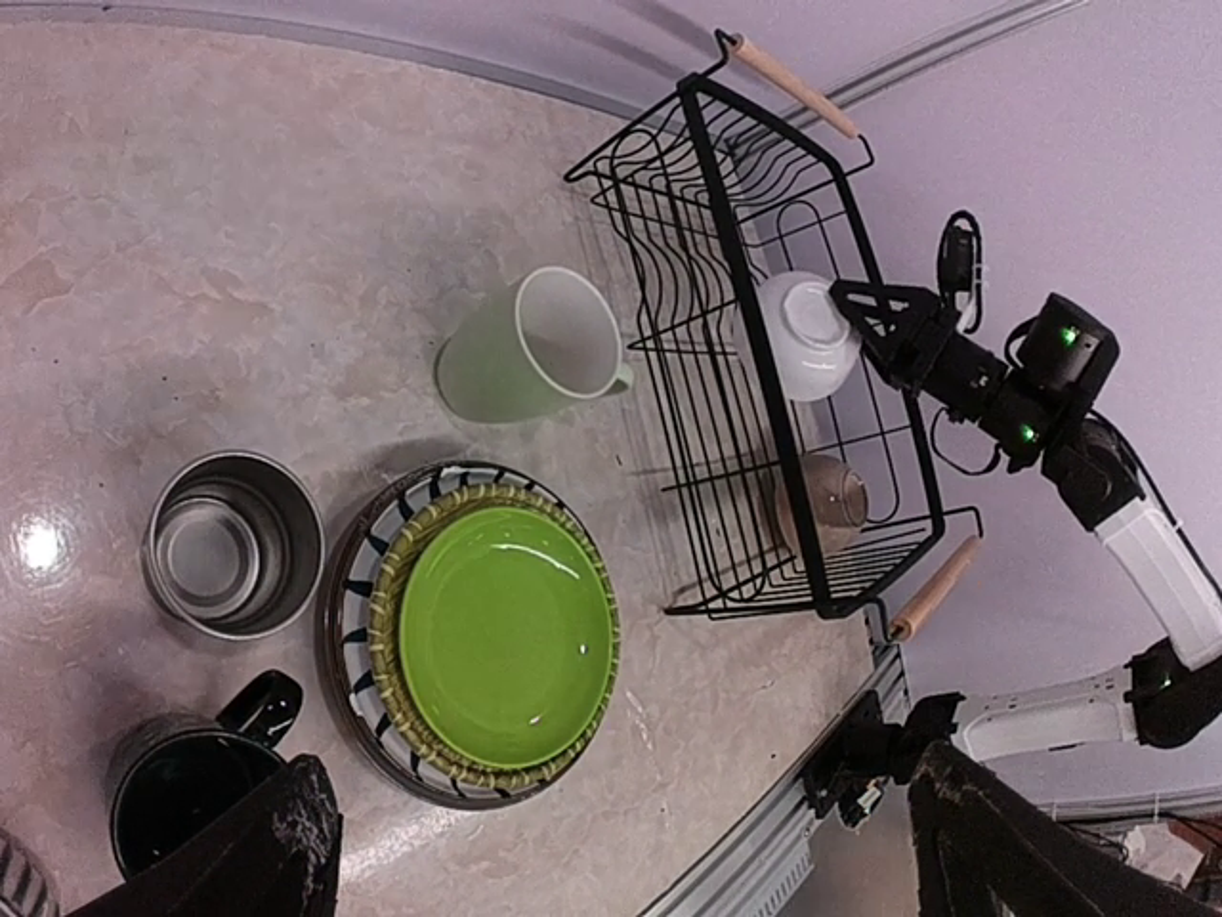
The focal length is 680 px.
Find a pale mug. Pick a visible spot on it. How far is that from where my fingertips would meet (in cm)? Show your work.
Where the fingertips would meet: pixel (621, 794), depth ≈ 9.4 cm
Pale mug: pixel (520, 363), depth ≈ 36.0 cm
Forward = object depth − fingertip depth = 36.0 − 9.4 = 26.6 cm
Right of the fingertips ≈ -5.1 cm
Down from the fingertips ≈ -10.3 cm
Distance = √(forward² + right² + down²) = √(26.6² + (-5.1)² + (-10.3)²) = 29.0 cm
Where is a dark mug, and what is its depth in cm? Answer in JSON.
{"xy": [184, 768], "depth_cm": 20.4}
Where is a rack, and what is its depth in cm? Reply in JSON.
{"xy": [722, 199], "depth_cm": 45.2}
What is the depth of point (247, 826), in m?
0.070
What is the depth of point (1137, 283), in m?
0.588
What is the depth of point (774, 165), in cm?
85.0
